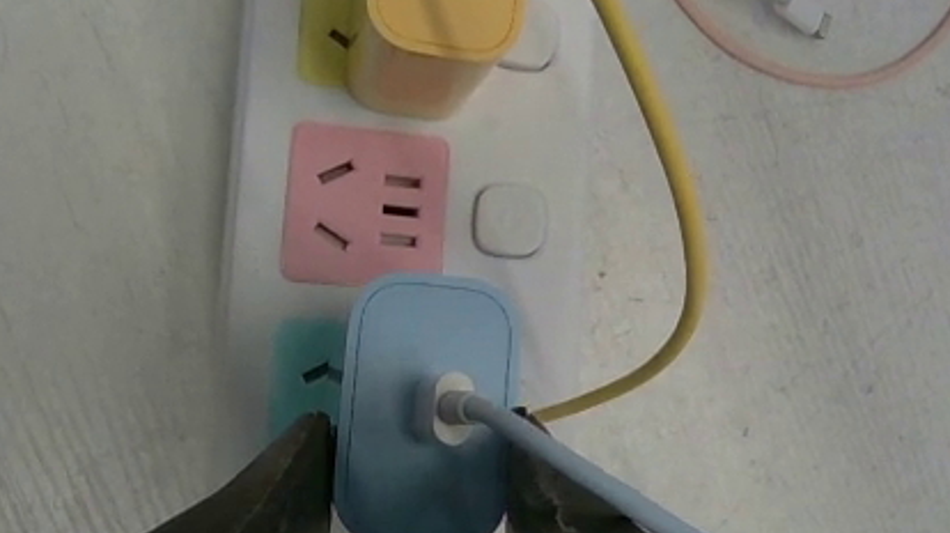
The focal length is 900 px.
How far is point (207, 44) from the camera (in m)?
0.213
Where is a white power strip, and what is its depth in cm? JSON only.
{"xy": [577, 120], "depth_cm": 21.4}
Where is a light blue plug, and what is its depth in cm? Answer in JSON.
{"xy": [418, 410], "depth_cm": 13.7}
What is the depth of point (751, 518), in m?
0.237
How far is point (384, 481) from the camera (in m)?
0.136
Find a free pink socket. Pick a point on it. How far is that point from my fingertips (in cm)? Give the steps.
Where the fingertips would meet: at (419, 437), depth ≈ 14.9 cm
Free pink socket: at (372, 207), depth ≈ 18.4 cm
Ahead = object depth − fingertip depth = 18.4 − 14.9 = 3.5 cm
Right of the fingertips ≈ -1.1 cm
Down from the fingertips ≈ -4.3 cm
Straight-line distance = √(ahead² + right² + down²) = √(3.5² + (-1.1)² + (-4.3)²) = 5.7 cm
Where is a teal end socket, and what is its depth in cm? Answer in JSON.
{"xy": [301, 373], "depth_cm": 19.0}
